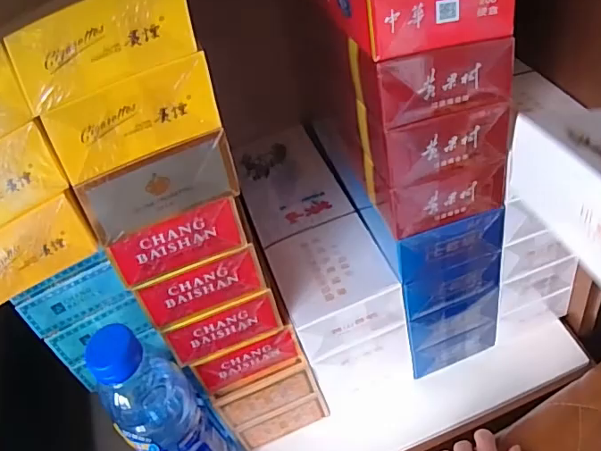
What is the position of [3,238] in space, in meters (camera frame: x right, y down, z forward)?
(-0.175, -0.003, 0.289)

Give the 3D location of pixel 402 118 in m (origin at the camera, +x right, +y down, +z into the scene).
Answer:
(0.059, -0.066, 0.329)

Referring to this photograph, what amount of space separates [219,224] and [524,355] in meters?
0.355

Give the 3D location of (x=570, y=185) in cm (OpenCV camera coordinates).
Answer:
(12.2, -2.3, 23.2)

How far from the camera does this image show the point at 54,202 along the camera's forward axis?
289 millimetres

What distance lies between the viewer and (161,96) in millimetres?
276

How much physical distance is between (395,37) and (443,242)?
171 millimetres

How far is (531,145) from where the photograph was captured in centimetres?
26.1

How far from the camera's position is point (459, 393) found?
1.710 ft

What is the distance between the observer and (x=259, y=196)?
0.541 m

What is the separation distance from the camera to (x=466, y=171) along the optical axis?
1.197 ft

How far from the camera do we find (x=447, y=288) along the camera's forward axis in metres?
0.435

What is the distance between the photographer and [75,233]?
12.01 inches

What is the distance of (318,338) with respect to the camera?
16.83 inches
